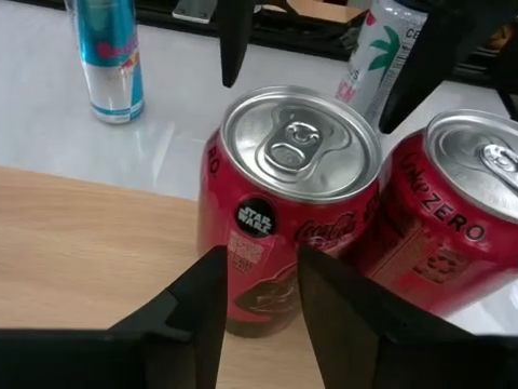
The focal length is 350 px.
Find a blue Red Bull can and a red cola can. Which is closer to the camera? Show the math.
Blue Red Bull can: at (103, 16), depth ≈ 26.6 cm
Red cola can: at (292, 158), depth ≈ 11.0 cm
Compare the depths: 11.0 < 26.6
Closer to the camera: red cola can
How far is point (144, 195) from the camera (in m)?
0.245
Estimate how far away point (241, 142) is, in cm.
11.2
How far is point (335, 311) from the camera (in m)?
0.078
